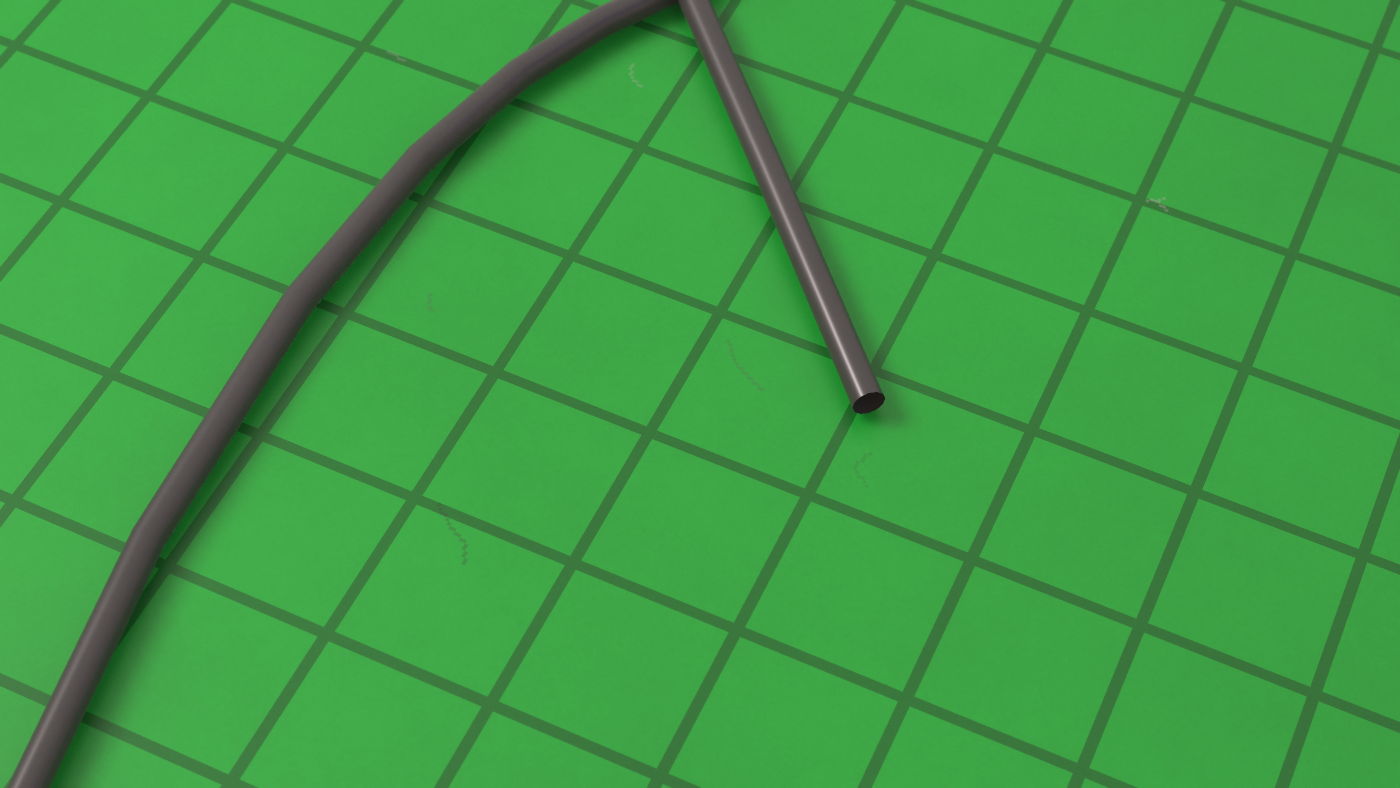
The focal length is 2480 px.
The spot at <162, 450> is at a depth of 37.8 centimeters.
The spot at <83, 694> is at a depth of 34.7 centimeters.
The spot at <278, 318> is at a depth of 38.7 centimeters.
